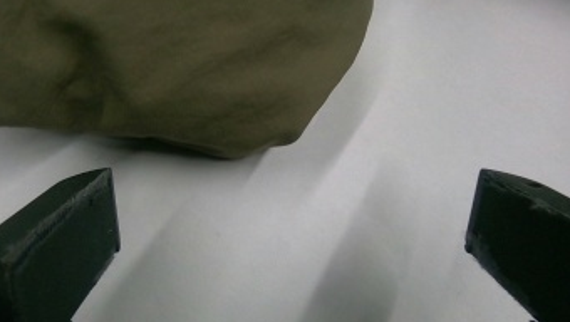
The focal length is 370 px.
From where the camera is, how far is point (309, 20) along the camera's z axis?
10.0 centimetres

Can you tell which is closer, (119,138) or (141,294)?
(141,294)

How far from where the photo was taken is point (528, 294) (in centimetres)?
7.0

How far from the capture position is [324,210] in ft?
0.436

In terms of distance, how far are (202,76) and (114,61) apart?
0.022 meters

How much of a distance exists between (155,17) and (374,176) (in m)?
0.099

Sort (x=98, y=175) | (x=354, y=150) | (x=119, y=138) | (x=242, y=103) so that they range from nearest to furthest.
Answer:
(x=98, y=175), (x=242, y=103), (x=119, y=138), (x=354, y=150)

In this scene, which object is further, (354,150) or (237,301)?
(354,150)

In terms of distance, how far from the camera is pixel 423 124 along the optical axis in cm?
16.6

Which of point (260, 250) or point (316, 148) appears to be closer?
point (260, 250)

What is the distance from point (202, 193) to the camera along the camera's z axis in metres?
0.125

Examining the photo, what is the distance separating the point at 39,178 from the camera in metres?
0.114

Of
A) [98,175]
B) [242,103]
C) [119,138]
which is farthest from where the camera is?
[119,138]

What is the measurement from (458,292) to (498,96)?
0.354 ft

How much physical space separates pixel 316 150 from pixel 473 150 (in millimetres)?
73

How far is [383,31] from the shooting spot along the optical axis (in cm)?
19.6

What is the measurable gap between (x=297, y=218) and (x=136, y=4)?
8.3 centimetres

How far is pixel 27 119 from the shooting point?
0.318 ft

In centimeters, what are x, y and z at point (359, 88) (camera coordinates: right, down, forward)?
(3.4, -3.3, 16.9)

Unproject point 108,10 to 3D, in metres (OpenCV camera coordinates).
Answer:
(-0.041, -0.034, 0.080)

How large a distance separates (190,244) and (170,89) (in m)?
0.050

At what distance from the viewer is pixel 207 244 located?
0.117 m

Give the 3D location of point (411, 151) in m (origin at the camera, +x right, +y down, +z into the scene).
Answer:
(0.053, -0.004, 0.156)
